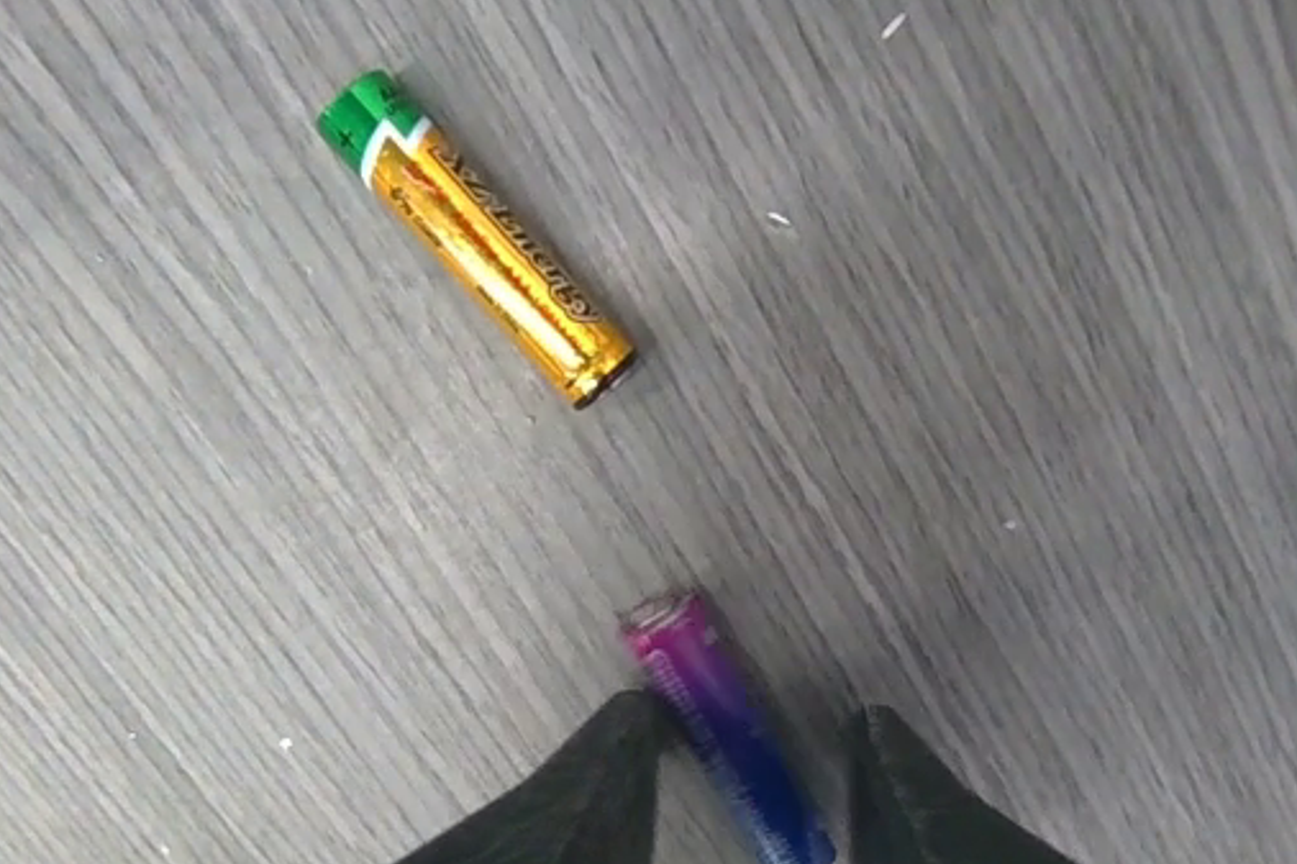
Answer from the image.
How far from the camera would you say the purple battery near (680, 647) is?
0.143 meters
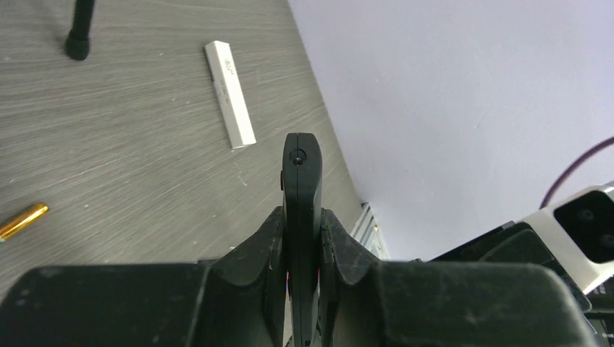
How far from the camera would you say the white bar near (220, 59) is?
0.436 meters
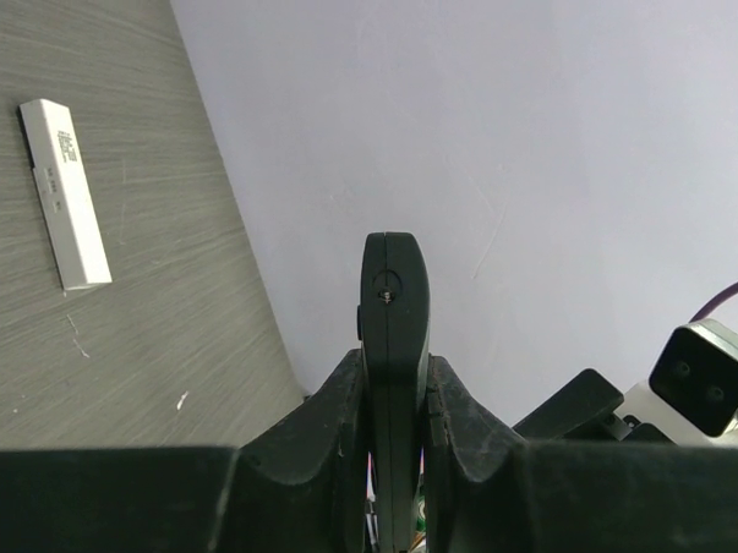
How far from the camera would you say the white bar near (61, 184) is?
0.417 meters
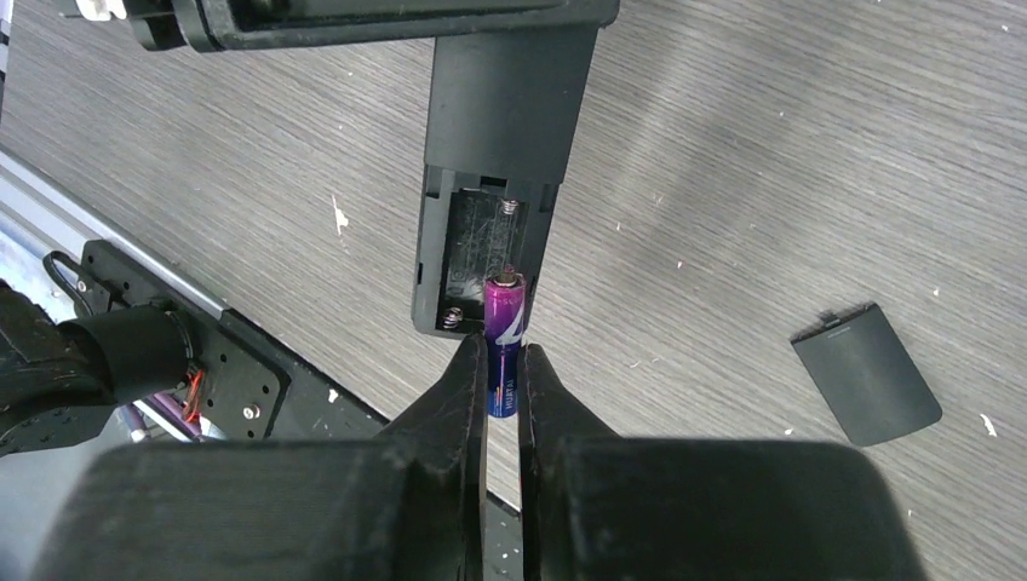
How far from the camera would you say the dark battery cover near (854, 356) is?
0.225 meters
